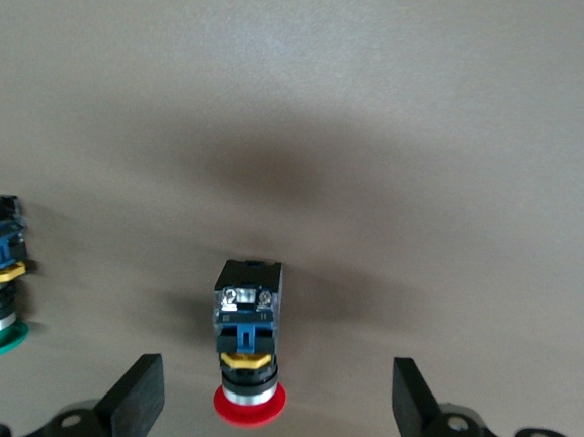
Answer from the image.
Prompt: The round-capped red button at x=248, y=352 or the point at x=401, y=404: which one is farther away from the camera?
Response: The round-capped red button at x=248, y=352.

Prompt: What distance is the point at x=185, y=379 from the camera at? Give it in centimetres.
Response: ~23.1 cm.

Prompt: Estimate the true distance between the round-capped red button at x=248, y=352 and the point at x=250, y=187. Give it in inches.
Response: ~3.1 in.

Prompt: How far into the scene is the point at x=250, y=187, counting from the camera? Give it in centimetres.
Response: ~19.5 cm.

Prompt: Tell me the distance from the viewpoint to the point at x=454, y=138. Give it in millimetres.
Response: ~185 mm.

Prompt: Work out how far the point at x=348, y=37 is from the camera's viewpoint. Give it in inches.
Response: ~6.8 in.

